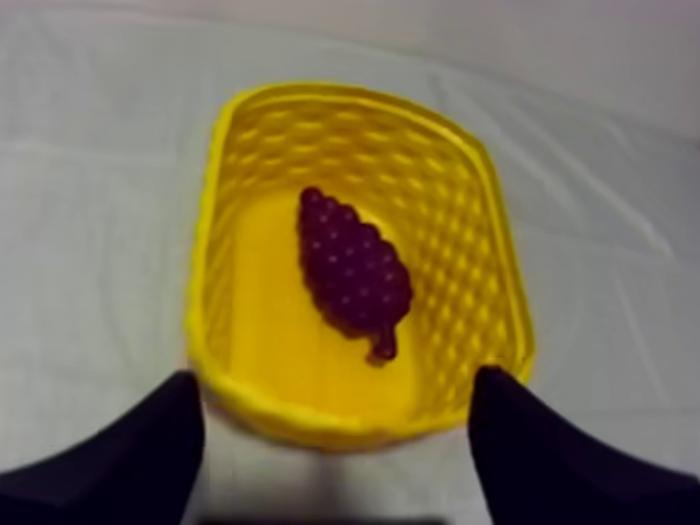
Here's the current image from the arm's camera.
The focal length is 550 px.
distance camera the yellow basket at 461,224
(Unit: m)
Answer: 0.367 m
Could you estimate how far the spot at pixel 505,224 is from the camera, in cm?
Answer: 32.7 cm
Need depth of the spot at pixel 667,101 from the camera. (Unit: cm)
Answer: 59.2 cm
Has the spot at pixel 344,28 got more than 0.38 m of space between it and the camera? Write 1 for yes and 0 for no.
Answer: 1
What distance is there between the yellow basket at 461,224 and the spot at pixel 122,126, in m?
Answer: 0.280 m
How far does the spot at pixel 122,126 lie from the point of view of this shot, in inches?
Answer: 16.1 in
